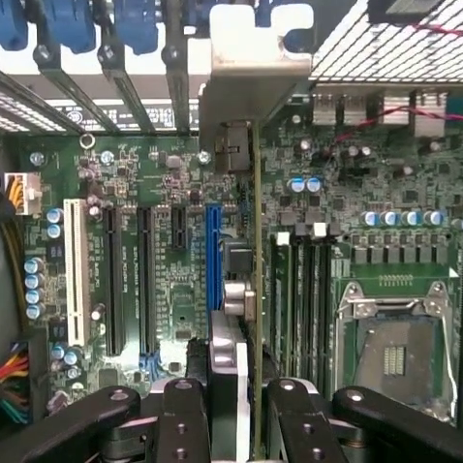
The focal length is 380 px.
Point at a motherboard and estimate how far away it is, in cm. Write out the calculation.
Position in the image: (365, 220)
Edges: (26, 245), (461, 267)
Apparent size = sqrt((461 - 26)^2 + (267 - 245)^2) = 436 px
True size: about 27.3 cm
Depth = focal length * true size / apparent size = 380 * 27.3 / 436 = 23.8 cm
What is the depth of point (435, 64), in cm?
17.0
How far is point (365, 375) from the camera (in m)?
0.24
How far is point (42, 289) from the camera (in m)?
0.23
